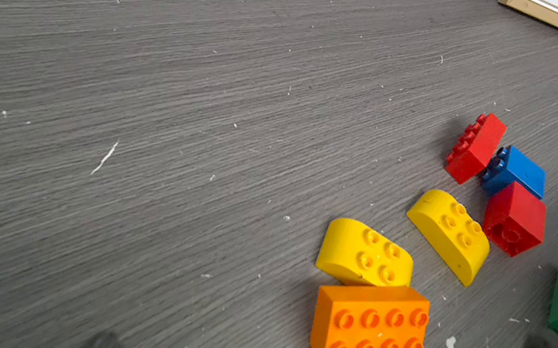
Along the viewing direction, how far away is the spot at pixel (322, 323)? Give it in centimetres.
22.9 cm

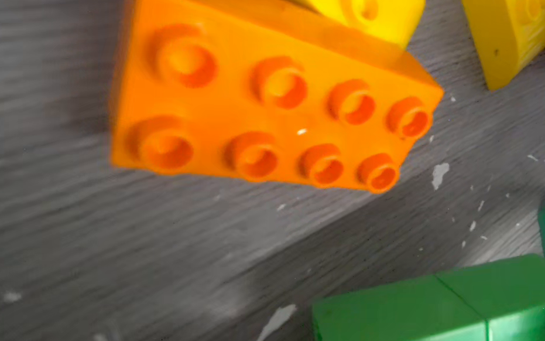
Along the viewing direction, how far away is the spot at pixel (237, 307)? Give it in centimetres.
10.3 cm

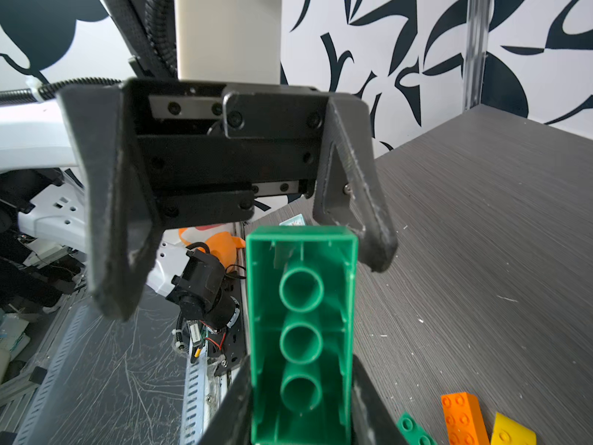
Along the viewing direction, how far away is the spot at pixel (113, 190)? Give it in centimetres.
7.9 cm

